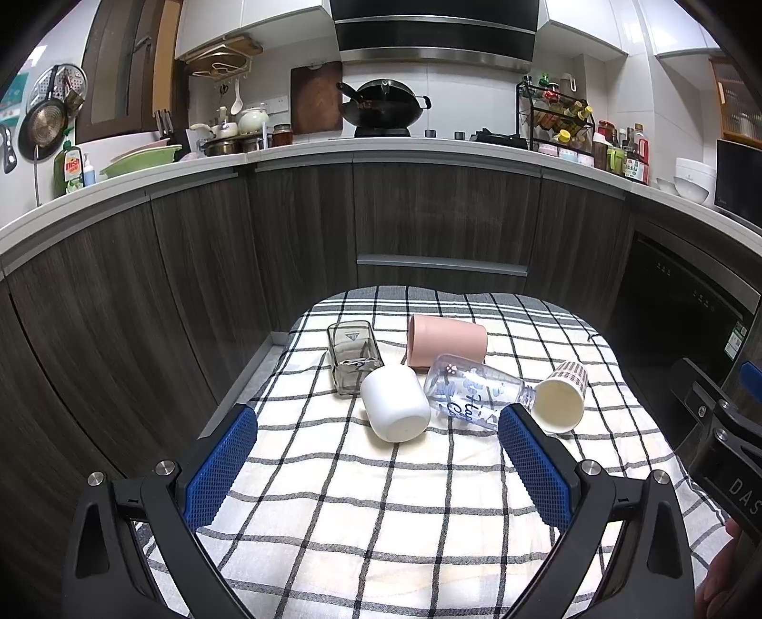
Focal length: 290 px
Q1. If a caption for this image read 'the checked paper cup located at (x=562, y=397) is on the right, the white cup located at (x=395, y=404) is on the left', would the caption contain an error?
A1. no

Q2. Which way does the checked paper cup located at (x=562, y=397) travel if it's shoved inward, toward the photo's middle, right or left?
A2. left

